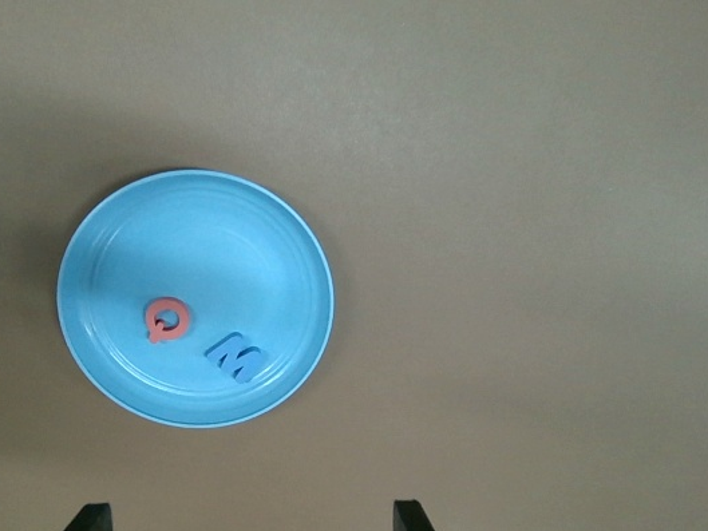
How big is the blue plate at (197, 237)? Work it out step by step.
Physical span ≈ 19.5 cm
Edges: (58, 298), (332, 298)
Span in pixels = 332 - 58 = 274 px
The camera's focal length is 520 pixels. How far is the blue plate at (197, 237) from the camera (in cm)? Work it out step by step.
Depth = focal length × physical span / span in pixels = 520 × 19.5 / 274 = 37.0 cm
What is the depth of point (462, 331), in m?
0.429
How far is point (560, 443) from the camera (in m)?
0.483
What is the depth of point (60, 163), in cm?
35.2
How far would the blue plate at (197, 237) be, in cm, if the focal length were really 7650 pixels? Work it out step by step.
Depth = focal length × physical span / span in pixels = 7650 × 19.5 / 274 = 544.4 cm
